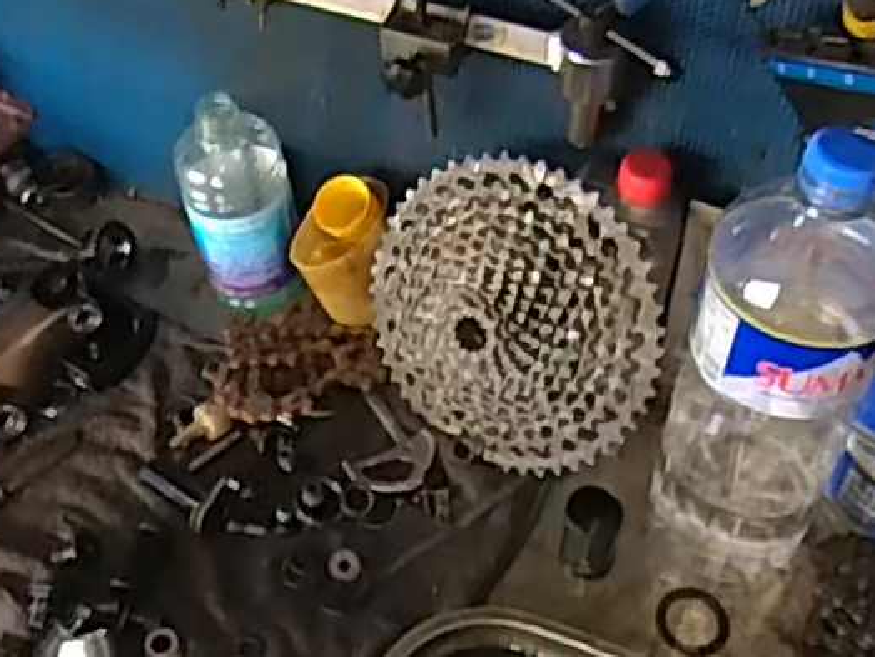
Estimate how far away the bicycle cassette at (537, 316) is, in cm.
66.6
